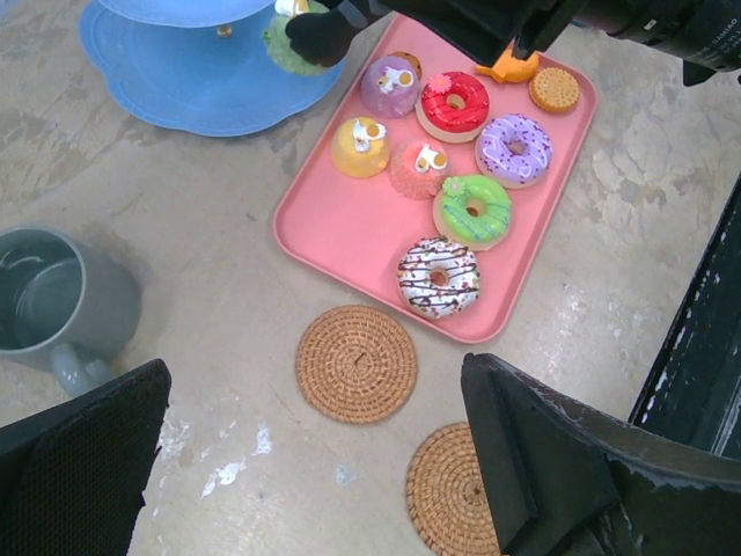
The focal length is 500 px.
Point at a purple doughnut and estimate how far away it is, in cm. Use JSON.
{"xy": [516, 165], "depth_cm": 43.7}
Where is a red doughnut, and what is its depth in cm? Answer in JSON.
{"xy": [452, 118], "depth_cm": 44.9}
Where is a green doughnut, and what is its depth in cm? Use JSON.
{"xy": [472, 203], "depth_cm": 43.8}
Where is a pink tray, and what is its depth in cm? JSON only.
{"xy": [350, 226], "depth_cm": 44.7}
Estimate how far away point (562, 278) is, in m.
0.447
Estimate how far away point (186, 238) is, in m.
0.439
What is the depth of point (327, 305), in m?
0.429
